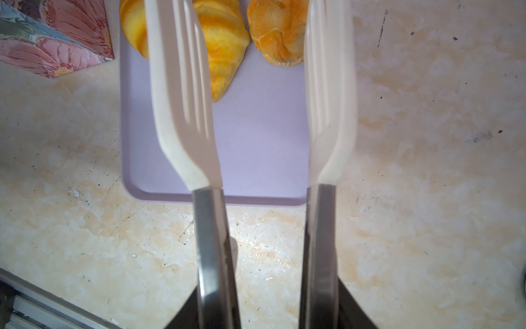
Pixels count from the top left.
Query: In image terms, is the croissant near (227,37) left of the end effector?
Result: Yes.
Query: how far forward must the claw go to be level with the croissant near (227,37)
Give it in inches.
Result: 6.7 in forward.
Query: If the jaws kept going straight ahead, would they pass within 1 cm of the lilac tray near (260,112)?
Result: No.
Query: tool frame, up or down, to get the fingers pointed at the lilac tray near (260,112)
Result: Up.
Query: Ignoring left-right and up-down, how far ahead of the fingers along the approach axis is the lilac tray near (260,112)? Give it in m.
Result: 0.175 m.
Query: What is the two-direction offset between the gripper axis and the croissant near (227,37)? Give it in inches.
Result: 1.5 in left, 4.3 in up.
